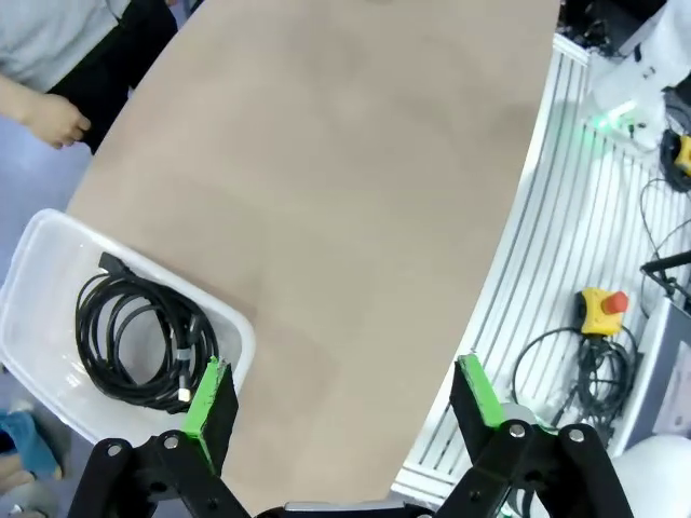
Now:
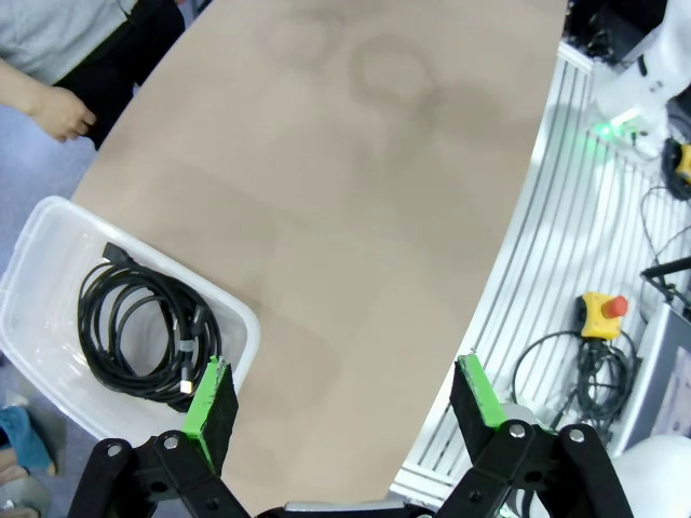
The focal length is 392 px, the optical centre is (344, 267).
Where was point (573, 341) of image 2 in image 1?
[573, 338]
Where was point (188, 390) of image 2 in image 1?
[186, 398]
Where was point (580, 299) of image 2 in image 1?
[579, 295]
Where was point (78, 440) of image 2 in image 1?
[82, 445]
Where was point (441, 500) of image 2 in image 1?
[442, 499]
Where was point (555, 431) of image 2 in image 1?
[556, 429]
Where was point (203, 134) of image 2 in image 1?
[195, 139]
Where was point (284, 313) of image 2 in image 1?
[280, 318]
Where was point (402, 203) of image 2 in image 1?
[396, 204]
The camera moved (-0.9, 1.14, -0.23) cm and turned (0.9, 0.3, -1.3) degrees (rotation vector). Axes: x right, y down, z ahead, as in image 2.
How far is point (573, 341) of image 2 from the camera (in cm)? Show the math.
Same point in image 1: (573, 338)
Lens distortion: too large to triangulate
Depth by eye ≈ 64.3 cm
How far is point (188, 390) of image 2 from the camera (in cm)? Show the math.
Same point in image 1: (186, 398)
Lens distortion: too large to triangulate
Depth by eye ≈ 39.3 cm
